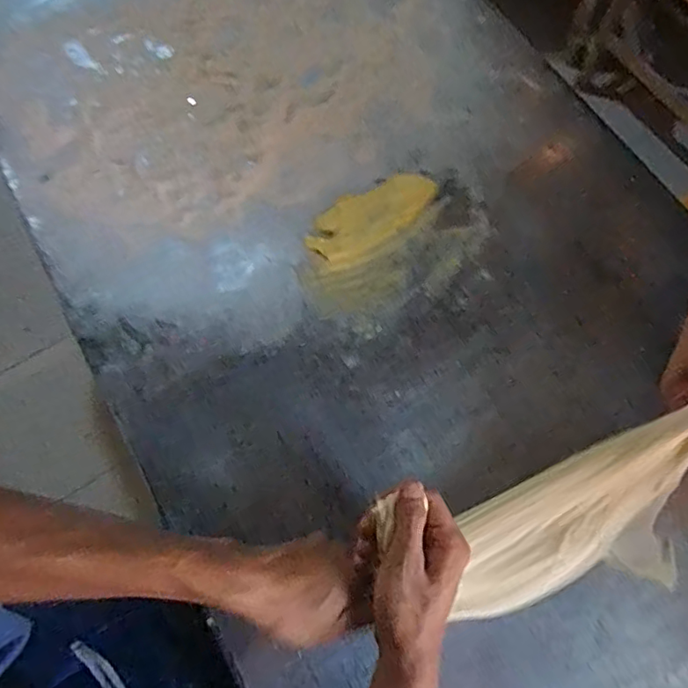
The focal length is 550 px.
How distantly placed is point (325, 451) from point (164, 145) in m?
0.400

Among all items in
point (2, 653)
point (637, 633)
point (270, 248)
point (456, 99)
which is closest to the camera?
point (2, 653)

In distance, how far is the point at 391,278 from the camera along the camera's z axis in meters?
0.565

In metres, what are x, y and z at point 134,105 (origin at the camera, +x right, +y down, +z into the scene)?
(-0.250, -0.285, 0.660)

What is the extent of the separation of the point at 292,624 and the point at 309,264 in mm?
337

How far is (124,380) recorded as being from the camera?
0.542 m

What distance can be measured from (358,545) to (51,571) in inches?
8.13

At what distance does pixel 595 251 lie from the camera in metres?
0.565

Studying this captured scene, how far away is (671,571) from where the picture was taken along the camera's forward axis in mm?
470

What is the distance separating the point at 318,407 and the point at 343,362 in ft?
0.167

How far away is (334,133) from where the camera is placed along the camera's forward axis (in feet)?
2.101

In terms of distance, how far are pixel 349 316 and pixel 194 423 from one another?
18.2 centimetres

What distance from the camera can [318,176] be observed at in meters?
0.620

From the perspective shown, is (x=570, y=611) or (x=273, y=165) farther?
(x=273, y=165)

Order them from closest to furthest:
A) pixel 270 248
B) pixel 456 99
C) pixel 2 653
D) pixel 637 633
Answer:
1. pixel 2 653
2. pixel 637 633
3. pixel 270 248
4. pixel 456 99

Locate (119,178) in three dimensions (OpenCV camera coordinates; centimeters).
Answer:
(-25.5, -18.8, 62.7)

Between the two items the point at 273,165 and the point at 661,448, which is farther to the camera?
the point at 273,165

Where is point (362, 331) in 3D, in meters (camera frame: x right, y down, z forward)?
(0.018, -0.013, 0.548)

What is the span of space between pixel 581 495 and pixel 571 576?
0.068 meters

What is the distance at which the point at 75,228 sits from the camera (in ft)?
2.004

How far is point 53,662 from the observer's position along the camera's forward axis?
40.0 cm

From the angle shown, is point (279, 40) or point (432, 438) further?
point (279, 40)

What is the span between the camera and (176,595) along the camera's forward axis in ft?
1.228
